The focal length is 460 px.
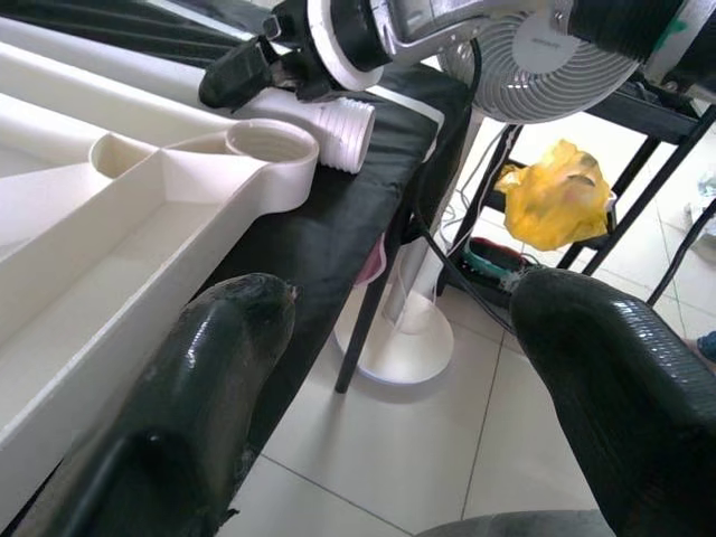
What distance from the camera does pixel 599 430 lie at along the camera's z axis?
0.071 m

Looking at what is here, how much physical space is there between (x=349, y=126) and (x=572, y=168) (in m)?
0.871

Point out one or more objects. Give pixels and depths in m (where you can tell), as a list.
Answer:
- fan (537, 57)
- yellow bag (555, 191): 1.017 m

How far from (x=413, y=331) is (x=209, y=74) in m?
0.955

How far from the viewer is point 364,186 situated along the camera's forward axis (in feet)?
1.026

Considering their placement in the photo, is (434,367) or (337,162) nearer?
(337,162)

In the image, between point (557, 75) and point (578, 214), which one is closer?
point (557, 75)

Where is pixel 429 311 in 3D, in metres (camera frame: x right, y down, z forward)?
(0.170, 0.114, 1.217)

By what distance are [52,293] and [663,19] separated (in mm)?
279

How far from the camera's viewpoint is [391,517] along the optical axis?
2.821 ft

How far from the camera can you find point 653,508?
62mm

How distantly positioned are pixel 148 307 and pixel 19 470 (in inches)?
2.20

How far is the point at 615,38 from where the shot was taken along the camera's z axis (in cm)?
20.8

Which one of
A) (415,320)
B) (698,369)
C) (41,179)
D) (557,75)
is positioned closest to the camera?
(698,369)

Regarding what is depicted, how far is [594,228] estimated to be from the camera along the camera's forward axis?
1.028 m

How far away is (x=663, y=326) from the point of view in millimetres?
69

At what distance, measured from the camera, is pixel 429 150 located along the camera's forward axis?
0.385 meters

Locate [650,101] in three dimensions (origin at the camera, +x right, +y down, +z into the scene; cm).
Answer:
(54.9, -32.3, 87.7)
